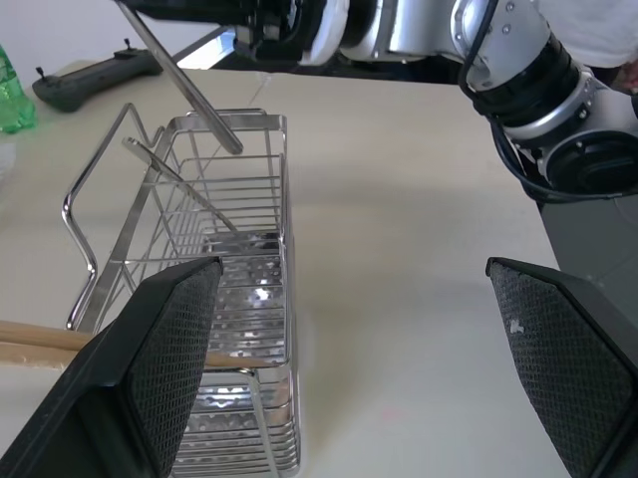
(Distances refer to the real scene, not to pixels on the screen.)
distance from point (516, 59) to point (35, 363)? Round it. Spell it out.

eleven inches

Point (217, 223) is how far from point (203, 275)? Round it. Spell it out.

ten inches

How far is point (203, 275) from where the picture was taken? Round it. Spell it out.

four inches

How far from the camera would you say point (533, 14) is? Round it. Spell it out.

nine inches

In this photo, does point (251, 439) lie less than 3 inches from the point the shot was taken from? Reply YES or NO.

NO

